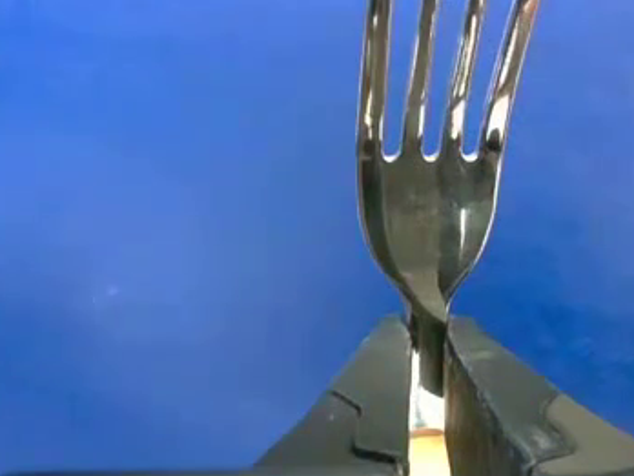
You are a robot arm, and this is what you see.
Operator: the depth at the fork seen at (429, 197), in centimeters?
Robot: 11.0
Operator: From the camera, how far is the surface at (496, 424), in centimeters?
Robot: 6.4
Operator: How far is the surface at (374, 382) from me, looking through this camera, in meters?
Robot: 0.077
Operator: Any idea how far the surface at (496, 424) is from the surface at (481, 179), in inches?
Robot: 2.3
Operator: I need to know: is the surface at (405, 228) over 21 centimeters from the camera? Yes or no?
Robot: No.
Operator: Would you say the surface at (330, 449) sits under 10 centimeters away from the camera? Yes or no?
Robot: Yes.
